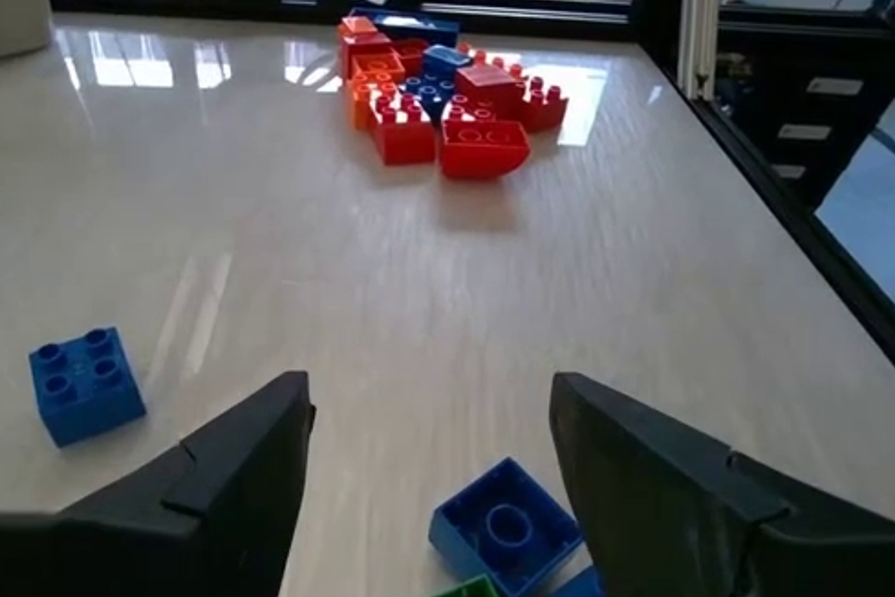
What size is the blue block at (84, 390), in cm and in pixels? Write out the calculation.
True size ≈ 3.5 cm
Edge pixels: (67, 341), (99, 432)
Size in pixels = √((99 − 67)² + (432 − 341)²) = 96 px
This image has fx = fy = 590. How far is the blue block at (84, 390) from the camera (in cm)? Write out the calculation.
Distance from the camera = focal length × true size / size in pixels = 590 × 3.5 / 96 = 21.5 cm
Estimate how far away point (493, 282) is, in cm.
28.1
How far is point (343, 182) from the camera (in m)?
0.341
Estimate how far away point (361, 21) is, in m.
0.448
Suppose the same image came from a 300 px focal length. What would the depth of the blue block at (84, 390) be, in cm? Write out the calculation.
Distance from the camera = focal length × true size / size in pixels = 300 × 3.5 / 96 = 10.9 cm
